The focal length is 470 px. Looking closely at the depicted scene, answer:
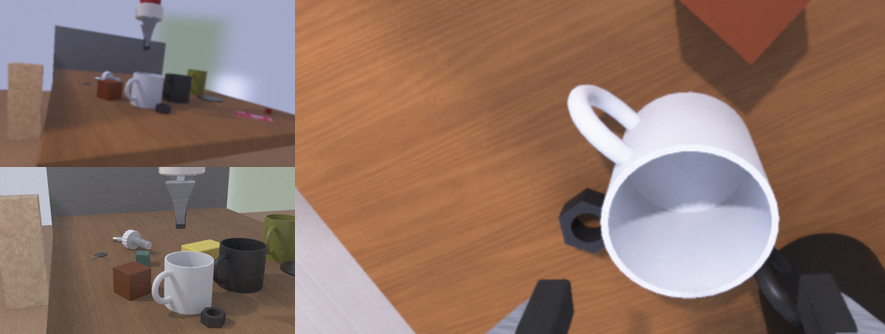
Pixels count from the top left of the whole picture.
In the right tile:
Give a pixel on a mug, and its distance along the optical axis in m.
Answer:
(680, 196), 0.286 m

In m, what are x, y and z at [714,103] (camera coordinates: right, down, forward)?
(0.068, -0.035, 0.249)

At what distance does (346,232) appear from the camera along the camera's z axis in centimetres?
34.1

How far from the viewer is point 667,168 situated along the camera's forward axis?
28.0 centimetres

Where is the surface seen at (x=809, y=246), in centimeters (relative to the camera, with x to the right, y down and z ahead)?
(13.6, 5.0, 27.7)

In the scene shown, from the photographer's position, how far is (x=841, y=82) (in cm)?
24.3

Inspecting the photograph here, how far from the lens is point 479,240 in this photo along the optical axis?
1.075 ft

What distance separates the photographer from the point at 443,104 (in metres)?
0.291

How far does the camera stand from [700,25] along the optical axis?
0.246 metres

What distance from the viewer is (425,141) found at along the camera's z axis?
0.303m

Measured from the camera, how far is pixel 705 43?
0.817 feet

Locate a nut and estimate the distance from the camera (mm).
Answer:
[578,229], 302 mm
